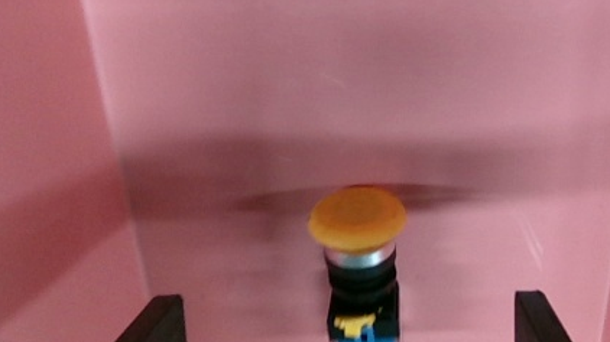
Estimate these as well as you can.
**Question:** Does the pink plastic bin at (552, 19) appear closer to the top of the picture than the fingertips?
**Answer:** yes

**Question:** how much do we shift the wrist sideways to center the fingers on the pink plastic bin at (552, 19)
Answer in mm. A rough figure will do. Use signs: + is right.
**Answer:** +75

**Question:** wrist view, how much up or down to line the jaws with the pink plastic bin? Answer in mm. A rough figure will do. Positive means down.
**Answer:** -84

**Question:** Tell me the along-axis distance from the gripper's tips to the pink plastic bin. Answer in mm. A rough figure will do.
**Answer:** 60

